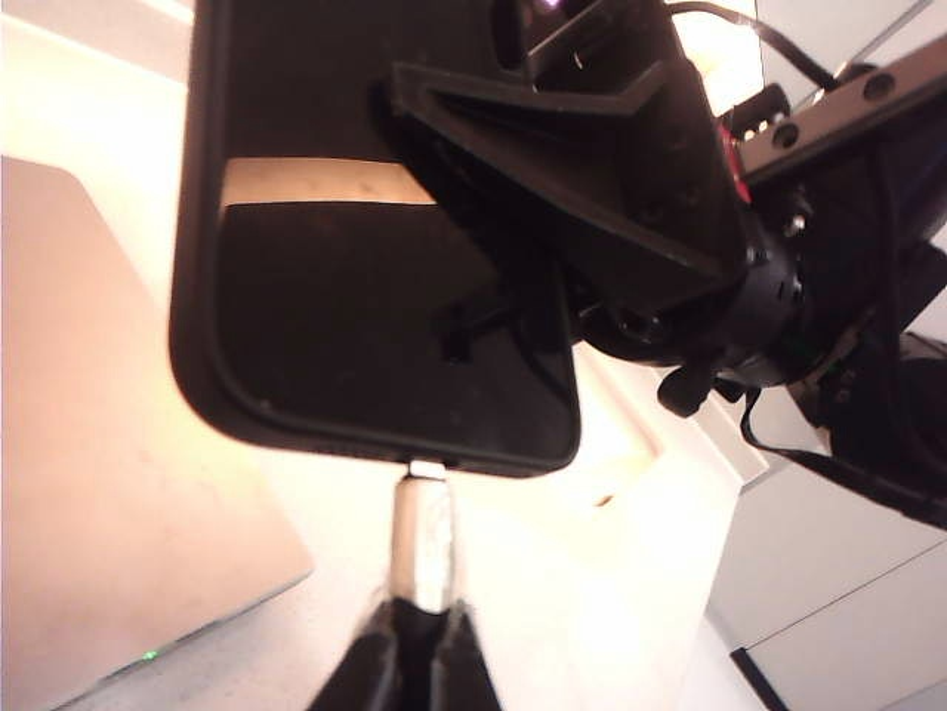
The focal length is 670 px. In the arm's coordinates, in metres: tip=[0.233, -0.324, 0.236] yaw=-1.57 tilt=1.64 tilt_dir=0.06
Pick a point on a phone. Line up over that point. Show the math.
Phone: at (360, 325)
Spot straight below the gripper: (420, 626)
Gap right in the image ≈ -0.031 m
Gap up in the image ≈ 0.025 m
Image right, in the arm's axes = (cos(yaw), sin(yaw)) = (cos(-1.57), sin(-1.57)) = (0.001, -1.000)
Image up, in the arm's axes = (-sin(yaw), cos(yaw)) = (1.000, 0.001)
Move = gap right × image right + gap up × image up = -0.031 × (0.001, -1.000) + 0.025 × (1.000, 0.001) = (0.025, 0.031) m
Target = tip + move = (0.233, -0.324) + (0.025, 0.031) = (0.258, -0.293) m
Distance to move = √(0.025² + 0.031²) = 0.040 m
Already lined up (within 0.02 m)? 0.040 ≥ 0.02, so no
